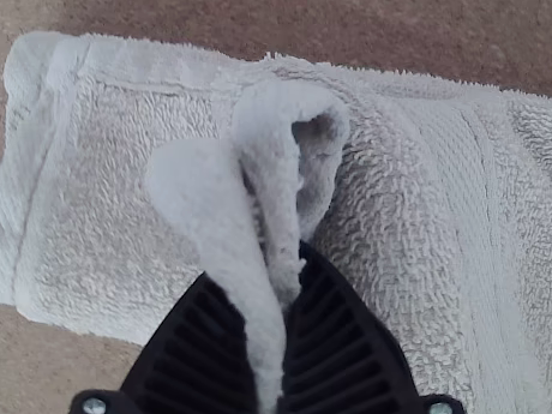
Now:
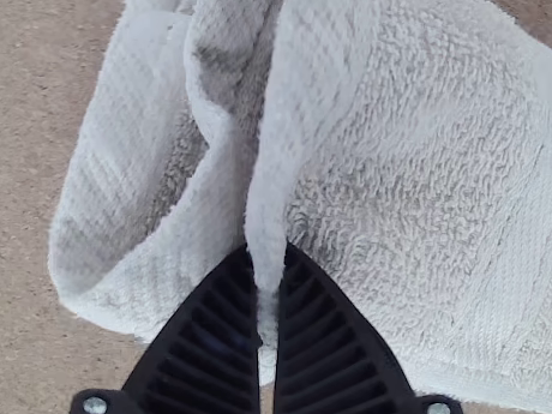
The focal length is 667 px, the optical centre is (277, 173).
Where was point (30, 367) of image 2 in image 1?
[7, 379]
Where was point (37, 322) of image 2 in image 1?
[6, 341]
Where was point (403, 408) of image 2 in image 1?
on the gripper
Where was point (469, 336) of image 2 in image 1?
hidden
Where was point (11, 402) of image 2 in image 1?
out of view
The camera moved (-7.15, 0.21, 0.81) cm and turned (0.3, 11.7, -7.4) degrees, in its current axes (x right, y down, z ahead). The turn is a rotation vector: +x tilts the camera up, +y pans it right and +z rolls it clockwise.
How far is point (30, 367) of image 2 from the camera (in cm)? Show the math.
Same point in image 1: (7, 379)
Lens distortion: too large to triangulate
Depth ≈ 17.1 cm
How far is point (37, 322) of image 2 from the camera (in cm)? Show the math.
Same point in image 1: (6, 341)
Lens distortion: too large to triangulate
Depth ≈ 17.1 cm
